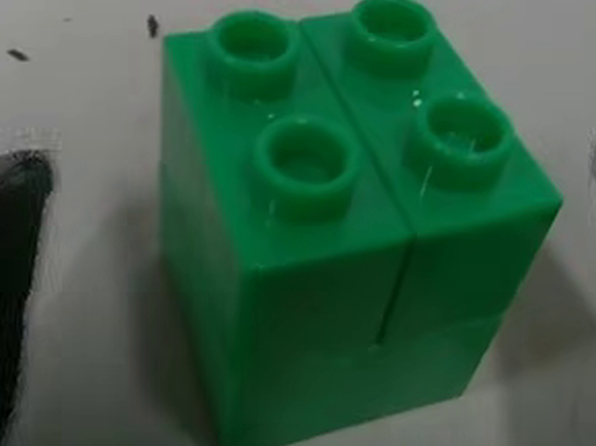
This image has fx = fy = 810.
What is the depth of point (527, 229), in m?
0.084
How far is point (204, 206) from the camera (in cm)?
8.8
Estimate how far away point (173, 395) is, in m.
0.101
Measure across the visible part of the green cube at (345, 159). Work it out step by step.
Real size ≈ 5.1 cm
Edges: (311, 17), (407, 410)
Apparent size = √((407 − 311)² + (410 − 17)²) = 405 px
